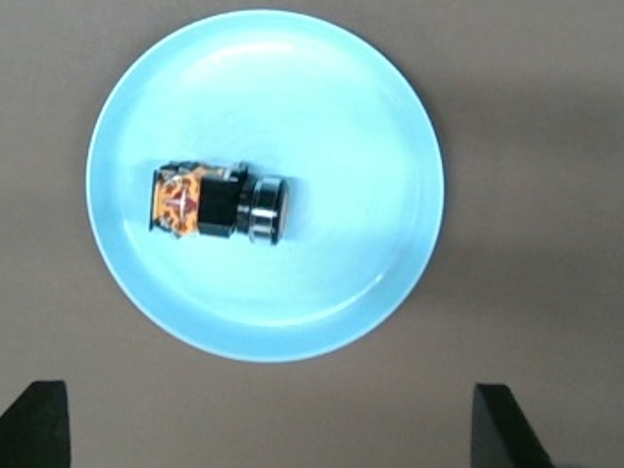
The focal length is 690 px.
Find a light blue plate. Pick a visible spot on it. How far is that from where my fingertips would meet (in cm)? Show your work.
Where the fingertips would meet: at (270, 421), depth ≈ 16.4 cm
Light blue plate: at (278, 92), depth ≈ 35.8 cm
Forward = object depth - fingertip depth = 35.8 - 16.4 = 19.4 cm
Right of the fingertips ≈ -0.8 cm
Down from the fingertips ≈ -9.9 cm
Total distance = √(forward² + right² + down²) = √(19.4² + (-0.8)² + (-9.9)²) = 21.8 cm
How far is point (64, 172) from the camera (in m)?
0.38
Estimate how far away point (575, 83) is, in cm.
35.5
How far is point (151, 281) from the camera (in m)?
0.38
